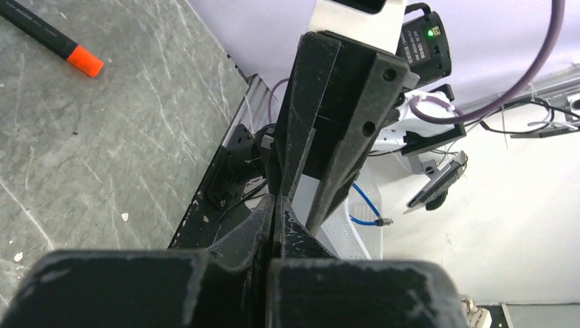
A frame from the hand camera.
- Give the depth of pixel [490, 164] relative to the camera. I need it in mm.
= 1071
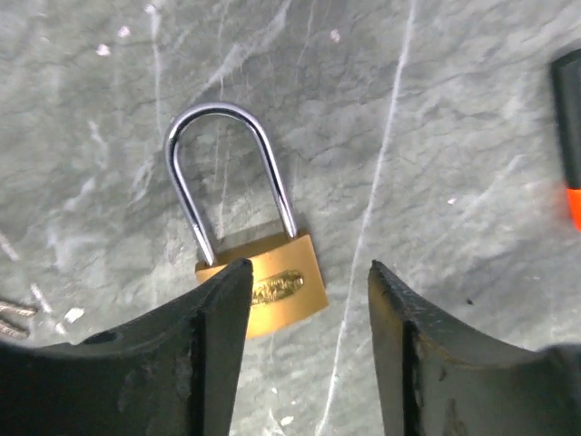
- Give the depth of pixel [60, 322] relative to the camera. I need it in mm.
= 197
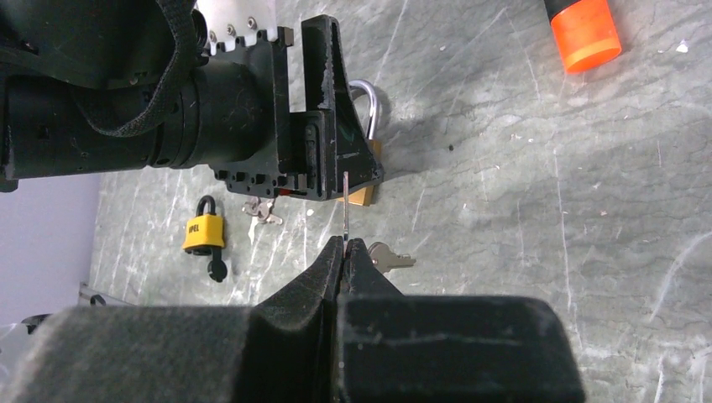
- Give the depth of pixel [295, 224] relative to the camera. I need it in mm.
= 336
